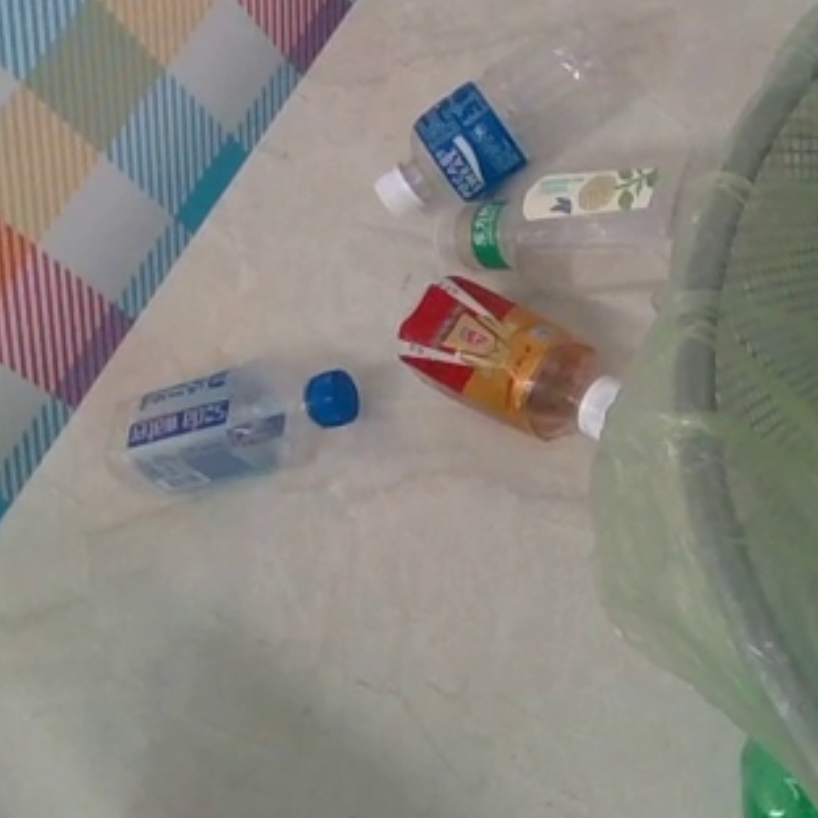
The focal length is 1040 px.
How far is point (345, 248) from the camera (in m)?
0.710
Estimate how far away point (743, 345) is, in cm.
21.4
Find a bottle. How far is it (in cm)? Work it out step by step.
Location: (224, 427)
Edge pixels: (111, 454), (358, 392)
Span in pixels = √((358 − 111)² + (454 − 392)²) = 255 px
Real span ≈ 15.9 cm
Depth = focal length × real span ÷ span in pixels = 1040 × 15.9 ÷ 255 = 64.8 cm
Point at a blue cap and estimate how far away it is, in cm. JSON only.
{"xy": [330, 395], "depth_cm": 58.9}
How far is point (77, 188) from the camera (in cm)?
80.0
